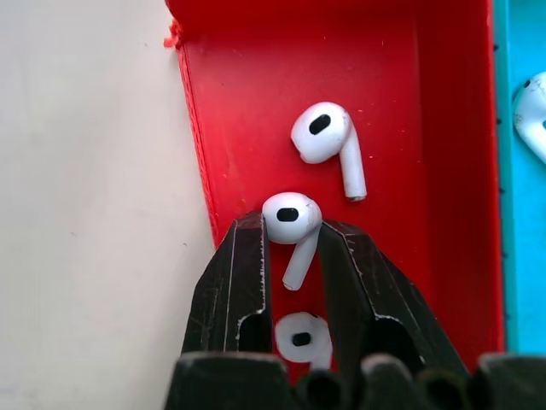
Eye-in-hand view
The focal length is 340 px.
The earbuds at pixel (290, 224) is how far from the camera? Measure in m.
0.091m or so.

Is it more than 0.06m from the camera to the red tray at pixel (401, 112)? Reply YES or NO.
YES

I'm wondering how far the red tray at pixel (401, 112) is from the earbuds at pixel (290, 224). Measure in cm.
Around 5.0cm, point to point.

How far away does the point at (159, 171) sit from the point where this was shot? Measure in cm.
It's roughly 10.8cm from the lens.

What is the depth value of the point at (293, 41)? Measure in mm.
Roughly 99mm from the viewpoint.

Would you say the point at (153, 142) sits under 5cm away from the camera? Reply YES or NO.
NO

